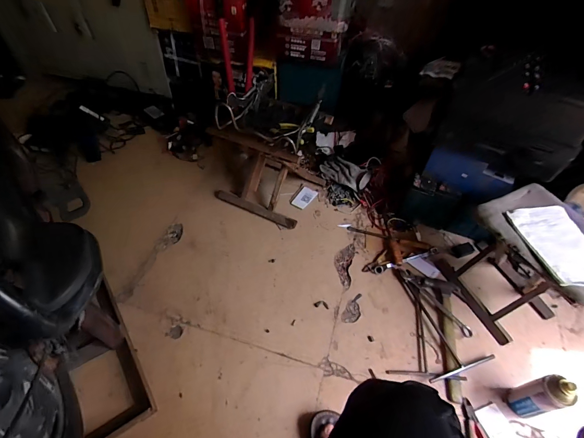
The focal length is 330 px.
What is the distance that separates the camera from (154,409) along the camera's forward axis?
0.748 m

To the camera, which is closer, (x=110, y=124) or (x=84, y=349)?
(x=84, y=349)

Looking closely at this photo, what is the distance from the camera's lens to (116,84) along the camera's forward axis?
1462 millimetres

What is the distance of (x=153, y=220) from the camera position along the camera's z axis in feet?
3.633

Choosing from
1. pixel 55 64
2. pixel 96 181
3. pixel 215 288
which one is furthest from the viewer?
pixel 55 64

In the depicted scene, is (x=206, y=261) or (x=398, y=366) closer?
(x=398, y=366)

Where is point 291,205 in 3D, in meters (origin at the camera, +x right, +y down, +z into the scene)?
(-0.001, -0.049, 1.162)

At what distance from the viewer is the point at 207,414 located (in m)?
0.754

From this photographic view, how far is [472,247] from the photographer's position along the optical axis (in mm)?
1099

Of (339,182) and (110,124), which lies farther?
(110,124)

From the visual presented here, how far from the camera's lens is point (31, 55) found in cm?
156.9

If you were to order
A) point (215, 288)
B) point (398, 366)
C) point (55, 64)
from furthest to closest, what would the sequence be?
point (55, 64) > point (215, 288) > point (398, 366)

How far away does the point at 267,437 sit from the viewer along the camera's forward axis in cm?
73.5

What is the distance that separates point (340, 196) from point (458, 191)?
0.389 m

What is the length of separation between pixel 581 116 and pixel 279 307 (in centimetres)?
85.3

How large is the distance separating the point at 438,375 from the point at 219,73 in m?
1.283

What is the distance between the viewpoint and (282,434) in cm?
74.0

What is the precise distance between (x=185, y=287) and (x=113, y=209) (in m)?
0.412

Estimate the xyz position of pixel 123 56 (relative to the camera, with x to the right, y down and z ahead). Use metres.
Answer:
(-0.723, -0.701, 1.404)

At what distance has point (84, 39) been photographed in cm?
139.8

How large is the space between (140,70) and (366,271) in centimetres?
127.9

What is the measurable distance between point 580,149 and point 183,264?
108.5cm

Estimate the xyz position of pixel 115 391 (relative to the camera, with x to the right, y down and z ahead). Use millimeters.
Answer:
(-423, 413, 782)
